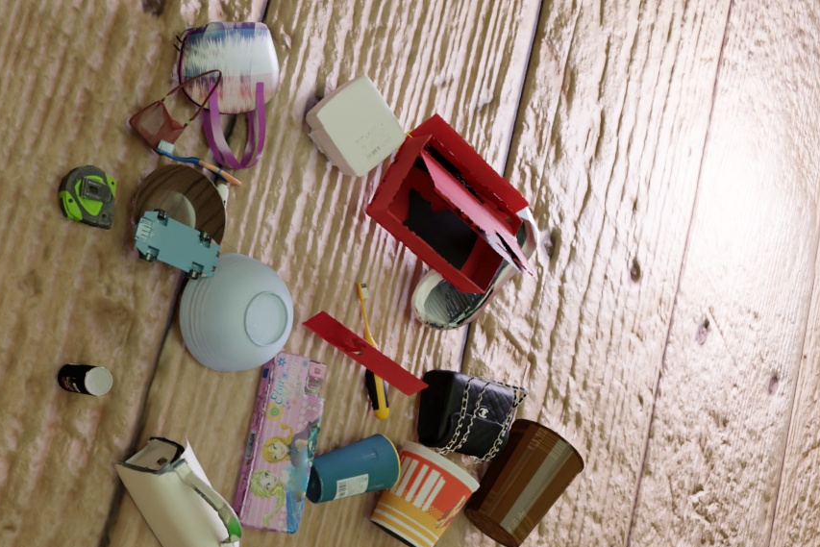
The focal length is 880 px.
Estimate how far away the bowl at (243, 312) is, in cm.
107.2
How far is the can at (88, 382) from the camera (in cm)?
95.2
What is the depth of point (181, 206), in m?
1.026
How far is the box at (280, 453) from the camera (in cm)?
113.1
